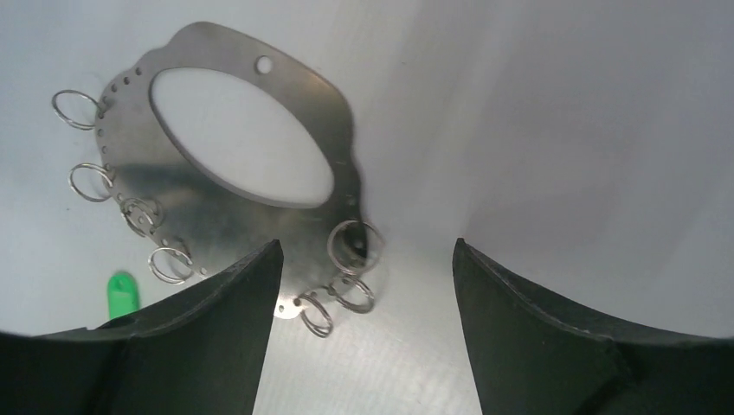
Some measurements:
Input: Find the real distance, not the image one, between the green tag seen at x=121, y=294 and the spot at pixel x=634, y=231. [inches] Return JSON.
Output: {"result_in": 10.2}
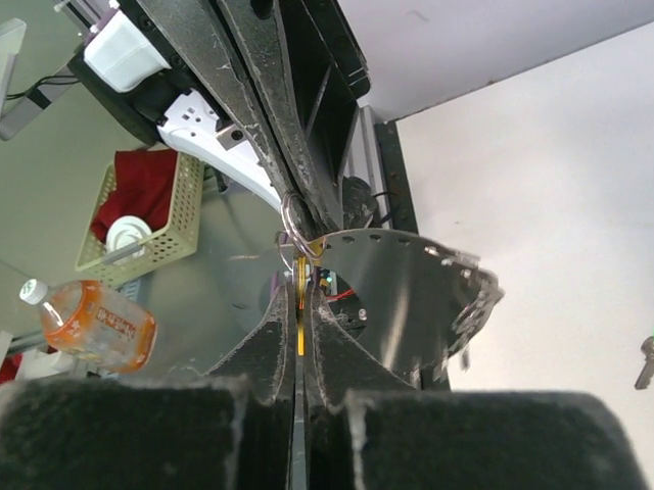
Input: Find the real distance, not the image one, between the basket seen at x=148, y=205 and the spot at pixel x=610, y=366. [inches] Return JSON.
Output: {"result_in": 29.3}
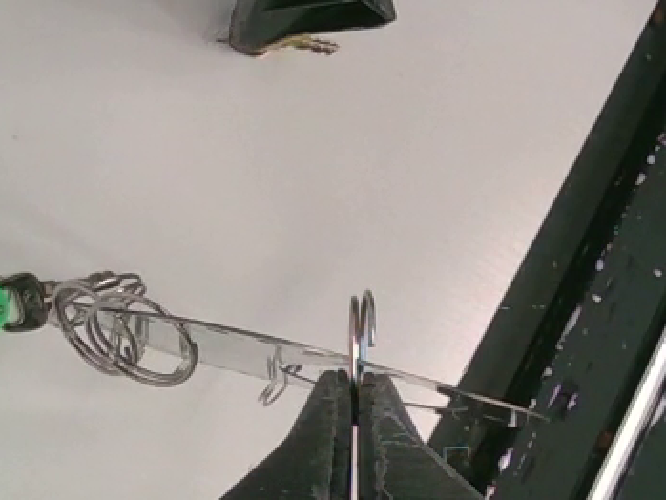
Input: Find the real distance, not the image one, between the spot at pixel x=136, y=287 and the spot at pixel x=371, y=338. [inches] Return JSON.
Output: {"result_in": 4.3}
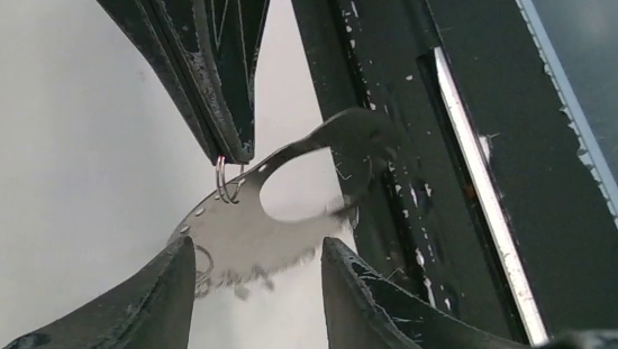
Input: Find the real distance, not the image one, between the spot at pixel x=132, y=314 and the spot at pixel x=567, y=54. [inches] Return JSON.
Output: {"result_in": 13.7}
